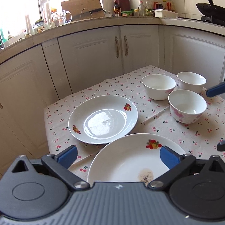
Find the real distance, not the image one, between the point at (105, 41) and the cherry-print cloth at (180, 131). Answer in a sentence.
The straight-line distance between the point at (105, 41) and the cherry-print cloth at (180, 131) is 25.7 inches.
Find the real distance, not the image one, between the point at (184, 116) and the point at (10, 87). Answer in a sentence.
The straight-line distance between the point at (184, 116) and the point at (10, 87) is 29.7 inches.
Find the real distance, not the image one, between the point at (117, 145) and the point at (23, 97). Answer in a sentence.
The straight-line distance between the point at (117, 145) and the point at (23, 97) is 24.0 inches.
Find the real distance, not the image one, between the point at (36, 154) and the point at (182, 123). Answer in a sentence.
The straight-line distance between the point at (36, 154) and the point at (182, 123) is 36.2 inches.
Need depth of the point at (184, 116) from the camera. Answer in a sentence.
The camera sees the point at (184, 116) at a depth of 10.7 inches.
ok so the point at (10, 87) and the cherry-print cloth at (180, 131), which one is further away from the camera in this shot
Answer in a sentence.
Looking at the point at (10, 87) and the cherry-print cloth at (180, 131), the one further back is the point at (10, 87).
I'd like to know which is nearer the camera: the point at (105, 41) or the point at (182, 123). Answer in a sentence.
Comparing the point at (105, 41) and the point at (182, 123), the smaller distance from the camera belongs to the point at (182, 123).
